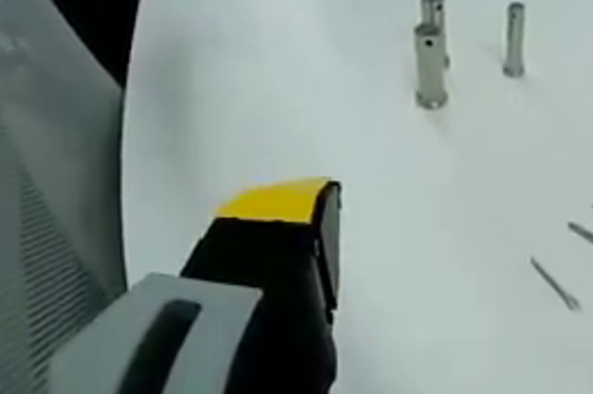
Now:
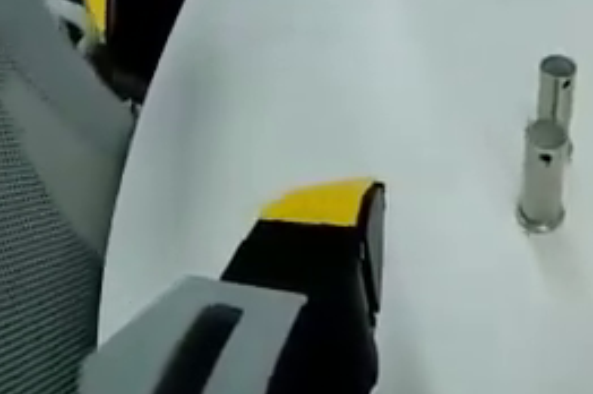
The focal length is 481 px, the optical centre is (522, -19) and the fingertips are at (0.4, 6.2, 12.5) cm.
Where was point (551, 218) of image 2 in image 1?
[439, 98]
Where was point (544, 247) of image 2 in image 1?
[437, 118]
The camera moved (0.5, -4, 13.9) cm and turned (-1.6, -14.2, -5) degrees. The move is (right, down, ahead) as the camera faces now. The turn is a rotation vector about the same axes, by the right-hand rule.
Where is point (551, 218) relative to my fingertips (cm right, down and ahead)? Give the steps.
In image 1: (439, 98)
Lens distortion: too large to triangulate
Depth: about 22.2 cm
Right of the camera: about 1.4 cm
Down from the camera: about 12.0 cm
Offset = (right, down, depth) - fingertips = (1.4, 12.0, 22.2) - (0.4, 6.2, 12.5) = (1.0, 5.8, 9.7) cm
Would the fingertips close on that exact spot? no
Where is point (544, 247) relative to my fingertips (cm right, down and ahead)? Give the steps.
In image 1: (437, 118)
Lens distortion: too large to triangulate
Depth: about 21.3 cm
Right of the camera: about 1.1 cm
Down from the camera: about 13.2 cm
Offset = (right, down, depth) - fingertips = (1.1, 13.2, 21.3) - (0.4, 6.2, 12.5) = (0.7, 7.0, 8.8) cm
Would the fingertips close on that exact spot? no
